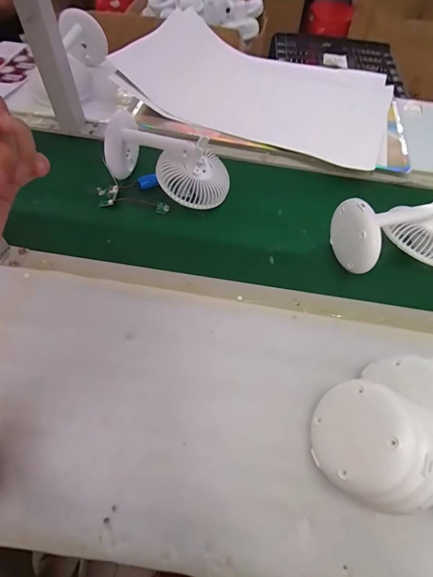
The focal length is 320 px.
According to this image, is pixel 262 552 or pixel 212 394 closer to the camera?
pixel 262 552

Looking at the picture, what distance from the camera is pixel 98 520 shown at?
327 mm

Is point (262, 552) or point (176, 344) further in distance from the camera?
point (176, 344)

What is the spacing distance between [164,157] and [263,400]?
426 mm

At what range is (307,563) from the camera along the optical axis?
309mm

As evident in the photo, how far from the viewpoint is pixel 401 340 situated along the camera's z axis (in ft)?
1.42

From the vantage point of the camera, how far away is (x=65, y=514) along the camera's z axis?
327 mm

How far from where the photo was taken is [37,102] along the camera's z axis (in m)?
0.79

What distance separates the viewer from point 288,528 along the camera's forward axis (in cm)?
32.4

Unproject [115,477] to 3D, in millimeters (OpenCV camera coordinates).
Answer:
(-108, 202, 348)

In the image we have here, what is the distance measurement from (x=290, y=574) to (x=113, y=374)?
27.6cm

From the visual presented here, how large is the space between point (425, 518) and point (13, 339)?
51.1 cm

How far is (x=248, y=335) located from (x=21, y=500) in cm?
30.2

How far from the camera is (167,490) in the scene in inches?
13.49

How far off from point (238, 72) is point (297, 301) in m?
0.76

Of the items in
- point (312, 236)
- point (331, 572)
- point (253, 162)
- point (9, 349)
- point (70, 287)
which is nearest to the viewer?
point (331, 572)

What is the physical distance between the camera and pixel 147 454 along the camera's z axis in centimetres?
35.9

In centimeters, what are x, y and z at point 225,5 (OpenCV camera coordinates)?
(3.5, -103.4, 119.7)

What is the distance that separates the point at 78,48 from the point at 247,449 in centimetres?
96.3

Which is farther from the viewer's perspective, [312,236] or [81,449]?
[312,236]

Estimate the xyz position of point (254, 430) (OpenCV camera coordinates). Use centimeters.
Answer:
(4.4, 16.4, 37.0)

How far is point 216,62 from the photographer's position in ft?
2.91

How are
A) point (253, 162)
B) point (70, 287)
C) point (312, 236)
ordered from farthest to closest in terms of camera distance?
point (253, 162) > point (312, 236) > point (70, 287)
